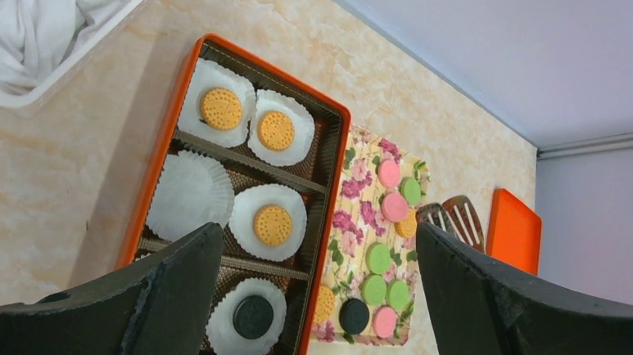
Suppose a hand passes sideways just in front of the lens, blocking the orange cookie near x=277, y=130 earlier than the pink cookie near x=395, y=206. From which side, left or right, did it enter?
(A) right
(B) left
B
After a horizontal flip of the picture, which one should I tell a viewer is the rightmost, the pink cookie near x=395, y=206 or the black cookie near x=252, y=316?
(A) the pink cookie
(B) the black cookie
B
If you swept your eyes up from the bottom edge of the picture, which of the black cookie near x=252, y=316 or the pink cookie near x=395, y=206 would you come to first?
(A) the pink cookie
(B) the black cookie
B
